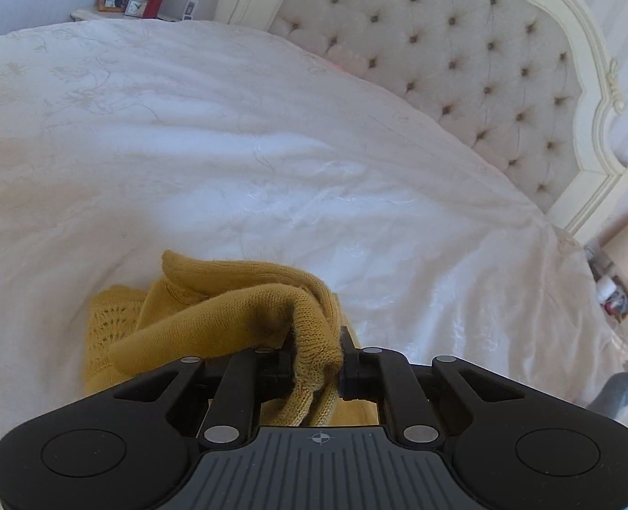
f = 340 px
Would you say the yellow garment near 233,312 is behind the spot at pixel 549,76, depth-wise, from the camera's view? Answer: No.
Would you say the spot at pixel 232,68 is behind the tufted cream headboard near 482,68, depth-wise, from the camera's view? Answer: No.
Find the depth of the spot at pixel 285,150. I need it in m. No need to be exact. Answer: Roughly 0.47 m.
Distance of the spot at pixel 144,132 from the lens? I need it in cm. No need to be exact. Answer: Roughly 35 cm.
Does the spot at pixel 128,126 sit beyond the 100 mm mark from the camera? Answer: Yes.
